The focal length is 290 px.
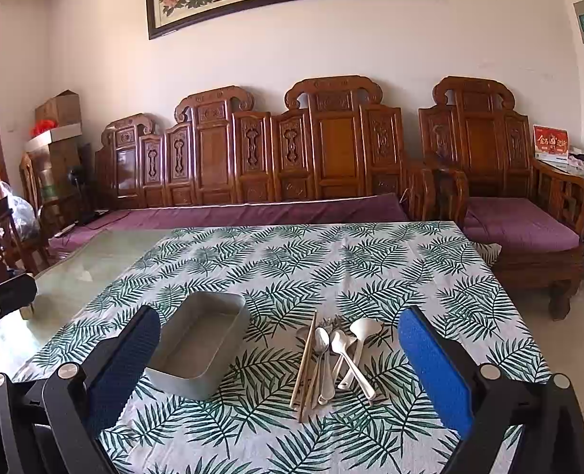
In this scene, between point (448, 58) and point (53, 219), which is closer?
point (448, 58)

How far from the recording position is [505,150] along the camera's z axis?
1242 millimetres

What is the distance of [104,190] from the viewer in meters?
1.841

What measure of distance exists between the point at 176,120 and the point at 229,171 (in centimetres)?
50.0

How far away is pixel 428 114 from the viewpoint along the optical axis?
4.343 feet

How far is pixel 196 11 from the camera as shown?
4.362 ft

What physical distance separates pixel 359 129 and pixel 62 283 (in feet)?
4.778

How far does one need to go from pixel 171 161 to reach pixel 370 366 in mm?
1685

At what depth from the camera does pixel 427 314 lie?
489 mm

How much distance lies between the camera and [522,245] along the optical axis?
32.80 inches

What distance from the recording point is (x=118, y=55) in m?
1.526

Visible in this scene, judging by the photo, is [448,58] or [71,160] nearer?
[448,58]

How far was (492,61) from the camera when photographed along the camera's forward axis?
3.746 ft

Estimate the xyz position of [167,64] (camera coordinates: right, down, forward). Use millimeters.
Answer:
(-782, -1100, 1515)

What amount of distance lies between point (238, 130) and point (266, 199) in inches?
16.61

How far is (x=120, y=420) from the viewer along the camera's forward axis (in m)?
0.315

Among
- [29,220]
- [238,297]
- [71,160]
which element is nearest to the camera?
[238,297]

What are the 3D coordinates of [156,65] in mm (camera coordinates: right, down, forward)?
(-874, -1119, 1527)

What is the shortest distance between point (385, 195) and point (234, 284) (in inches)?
41.06

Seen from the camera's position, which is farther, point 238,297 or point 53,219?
point 53,219

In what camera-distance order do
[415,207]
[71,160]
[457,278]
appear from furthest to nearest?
[71,160], [415,207], [457,278]

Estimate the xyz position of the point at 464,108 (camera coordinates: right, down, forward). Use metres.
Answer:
(0.924, -0.668, 1.258)

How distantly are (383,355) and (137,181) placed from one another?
1876 millimetres
